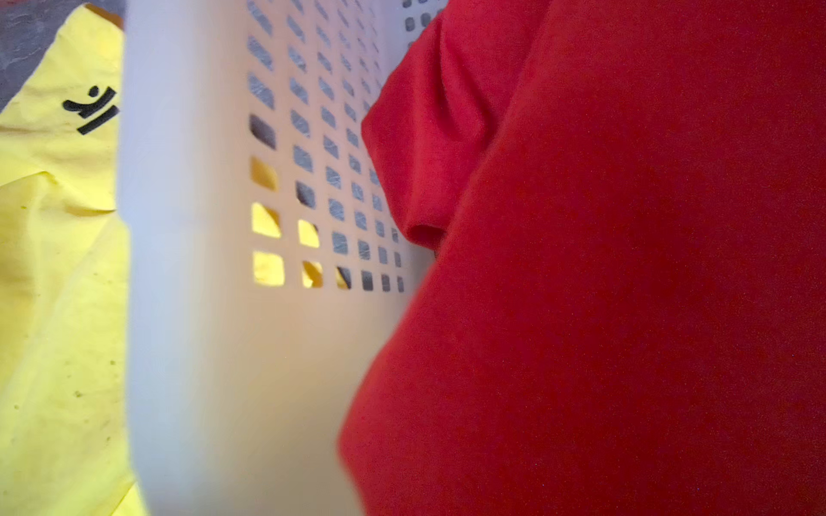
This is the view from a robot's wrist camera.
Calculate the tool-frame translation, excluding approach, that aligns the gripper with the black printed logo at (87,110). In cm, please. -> 18.9 cm left and 8.1 cm up
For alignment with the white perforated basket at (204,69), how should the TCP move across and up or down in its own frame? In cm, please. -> 4.4 cm left and 9.3 cm up
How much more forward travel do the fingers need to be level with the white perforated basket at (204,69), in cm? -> about 1.3 cm
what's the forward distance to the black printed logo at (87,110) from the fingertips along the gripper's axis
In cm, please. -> about 13.0 cm
